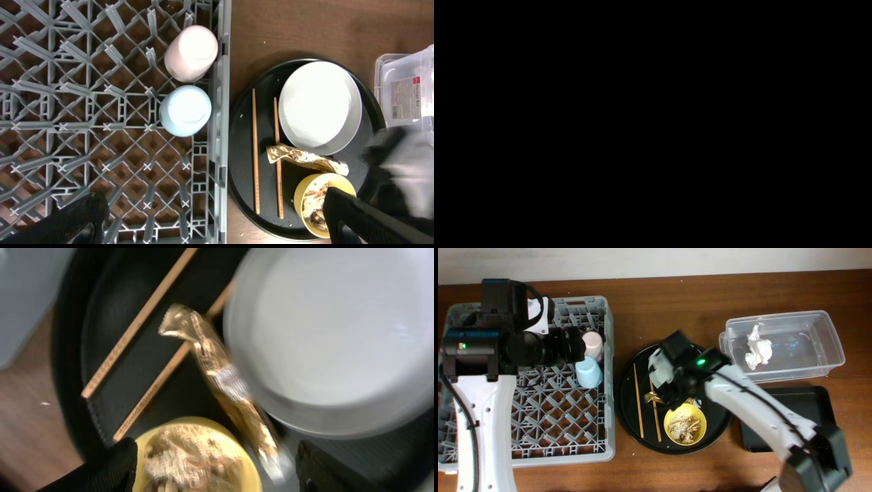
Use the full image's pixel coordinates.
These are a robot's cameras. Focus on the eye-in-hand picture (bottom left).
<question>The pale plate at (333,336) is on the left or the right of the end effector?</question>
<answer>right</answer>
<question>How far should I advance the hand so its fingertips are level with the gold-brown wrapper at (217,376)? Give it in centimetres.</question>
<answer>8.9 centimetres</answer>
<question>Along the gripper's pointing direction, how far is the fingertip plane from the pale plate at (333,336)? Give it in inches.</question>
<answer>4.7 inches</answer>
